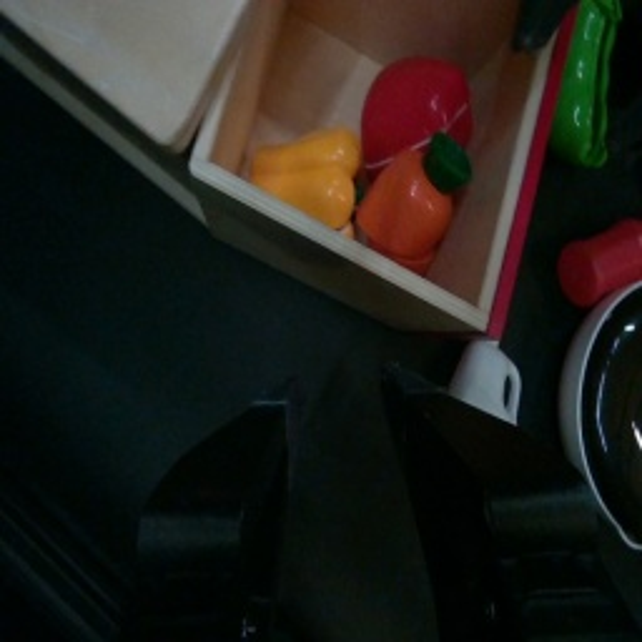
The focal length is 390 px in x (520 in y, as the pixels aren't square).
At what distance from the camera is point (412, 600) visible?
0.691ft

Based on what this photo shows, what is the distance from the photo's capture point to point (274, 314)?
204mm

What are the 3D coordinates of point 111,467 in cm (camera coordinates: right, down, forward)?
(-10.6, 5.4, 19.6)

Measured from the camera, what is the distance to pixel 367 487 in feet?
0.68

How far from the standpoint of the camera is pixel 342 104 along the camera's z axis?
208 mm

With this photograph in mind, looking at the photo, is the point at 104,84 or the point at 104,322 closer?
the point at 104,84

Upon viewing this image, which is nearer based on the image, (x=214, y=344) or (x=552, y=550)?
(x=552, y=550)

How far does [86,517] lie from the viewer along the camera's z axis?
0.20 m

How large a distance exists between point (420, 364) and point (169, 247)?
138mm

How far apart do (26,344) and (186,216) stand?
9.2cm

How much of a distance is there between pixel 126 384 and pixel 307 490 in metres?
0.10

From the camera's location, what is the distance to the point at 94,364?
195mm

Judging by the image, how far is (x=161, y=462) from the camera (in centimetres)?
19.8

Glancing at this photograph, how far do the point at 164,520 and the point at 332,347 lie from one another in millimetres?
141

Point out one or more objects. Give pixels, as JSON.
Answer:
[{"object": "carrot", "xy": [402, 211]}, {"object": "open wooden box", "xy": [322, 247]}]

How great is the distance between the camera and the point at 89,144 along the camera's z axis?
7.73 inches

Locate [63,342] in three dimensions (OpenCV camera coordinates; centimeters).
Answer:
(-12.8, 0.7, 19.4)

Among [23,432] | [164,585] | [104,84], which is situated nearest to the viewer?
[164,585]
